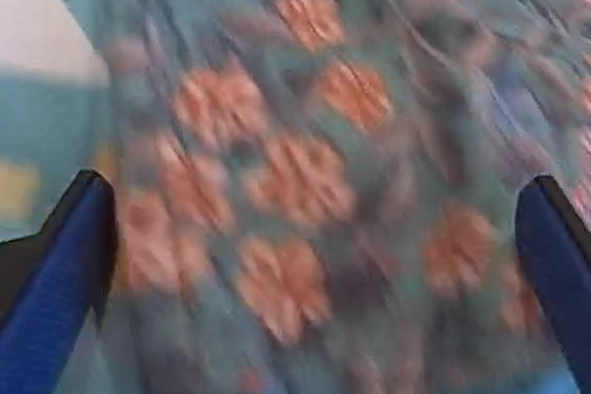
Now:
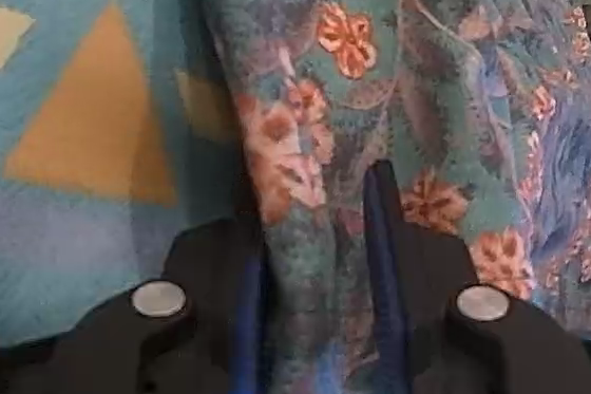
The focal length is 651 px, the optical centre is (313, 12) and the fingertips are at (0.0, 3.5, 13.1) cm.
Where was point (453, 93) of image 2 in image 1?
[464, 123]
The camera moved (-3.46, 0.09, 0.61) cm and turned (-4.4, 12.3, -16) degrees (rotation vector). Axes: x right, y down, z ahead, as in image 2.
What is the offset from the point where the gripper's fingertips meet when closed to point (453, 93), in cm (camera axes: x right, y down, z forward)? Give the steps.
In image 1: (464, 123)
Lens distortion: small
Corrected for the turn = (464, 123) rotated by (4.4, -12.3, 16) degrees = (294, 88)
Parallax in x = 294 - 453 = -159 px
Pixels from centre = 294 - 313 = -19 px
Depth = (focal length * move right - pixels from centre * move ahead) / parallax = (651 * (-3.46) - (-19) * 0.61) / (-159) = (-2252.46 - (-11.59)) / (-159) = -2240.87 / (-159) = 14.1 cm
Right of the camera = (x - centre x) * depth / focal length = (453 - 313) * 14.1 / 651 = 3.0 cm
Down from the camera = (y - centre y) * depth / focal length = (93 - 12) * 14.1 / 651 = 1.8 cm
From the fingertips = (right, down, depth) - fingertips = (3.0, 1.8, 14.1) - (0.0, 3.5, 13.1) = (3.0, -1.7, 1.0) cm
Would the fingertips close on that exact spot? maybe
